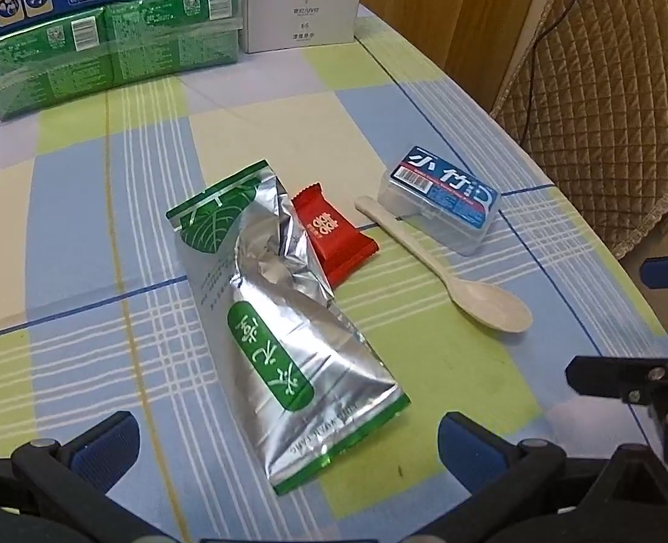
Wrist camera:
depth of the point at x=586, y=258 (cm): 34.8
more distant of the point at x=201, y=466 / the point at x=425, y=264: point at x=425, y=264
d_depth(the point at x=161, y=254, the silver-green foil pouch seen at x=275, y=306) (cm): 6.2
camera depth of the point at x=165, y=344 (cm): 25.5
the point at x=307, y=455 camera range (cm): 21.2
